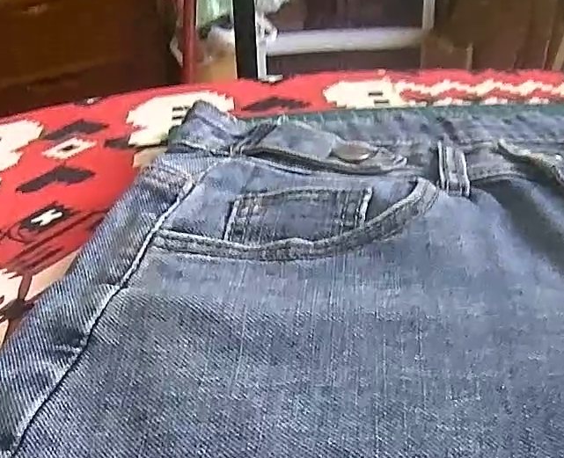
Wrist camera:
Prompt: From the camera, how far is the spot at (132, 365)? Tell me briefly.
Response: Approximately 20.6 centimeters.

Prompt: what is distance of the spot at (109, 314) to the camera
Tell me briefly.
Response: Looks like 22.6 centimeters.

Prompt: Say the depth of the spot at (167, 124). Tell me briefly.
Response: Around 41.6 centimeters.

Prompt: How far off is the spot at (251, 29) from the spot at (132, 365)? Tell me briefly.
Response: About 113.7 centimeters, straight-line.

